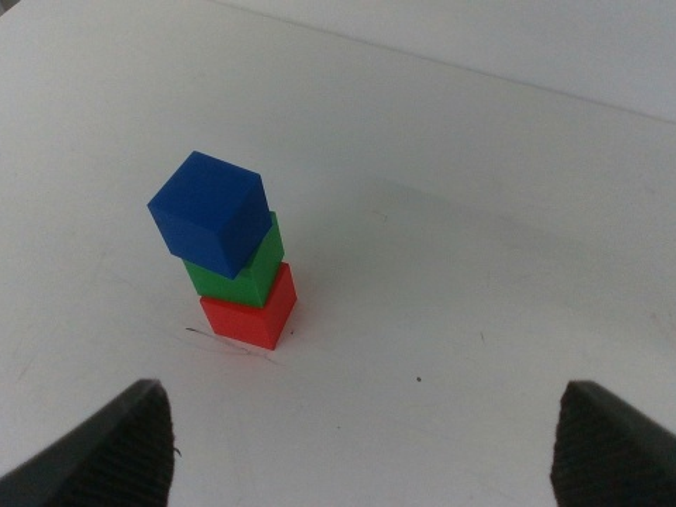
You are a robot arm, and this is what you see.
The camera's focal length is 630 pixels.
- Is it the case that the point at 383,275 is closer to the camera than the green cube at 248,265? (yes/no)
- No.
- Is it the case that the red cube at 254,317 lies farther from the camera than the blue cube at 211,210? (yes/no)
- Yes.
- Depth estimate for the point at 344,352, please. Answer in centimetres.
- 47.4 centimetres.
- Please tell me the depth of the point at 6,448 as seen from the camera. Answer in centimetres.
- 44.4 centimetres.
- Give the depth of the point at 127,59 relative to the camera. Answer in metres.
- 0.706 metres.
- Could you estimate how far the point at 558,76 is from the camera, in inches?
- 24.4 inches.
